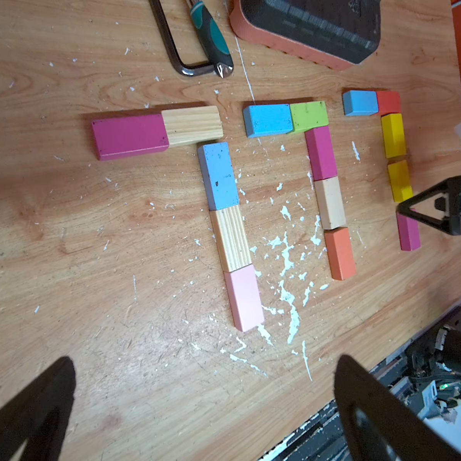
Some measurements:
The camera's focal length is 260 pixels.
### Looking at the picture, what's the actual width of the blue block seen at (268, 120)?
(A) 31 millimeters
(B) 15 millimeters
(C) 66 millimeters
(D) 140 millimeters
(A) 31 millimeters

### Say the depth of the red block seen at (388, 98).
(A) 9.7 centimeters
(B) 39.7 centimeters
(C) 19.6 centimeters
(B) 39.7 centimeters

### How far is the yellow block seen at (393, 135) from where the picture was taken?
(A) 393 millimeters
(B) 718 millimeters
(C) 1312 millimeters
(A) 393 millimeters

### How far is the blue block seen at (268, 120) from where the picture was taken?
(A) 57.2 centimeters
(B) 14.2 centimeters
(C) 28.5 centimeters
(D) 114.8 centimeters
(C) 28.5 centimeters

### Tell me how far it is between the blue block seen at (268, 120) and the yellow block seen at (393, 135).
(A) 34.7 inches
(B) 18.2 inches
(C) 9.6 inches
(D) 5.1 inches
(C) 9.6 inches

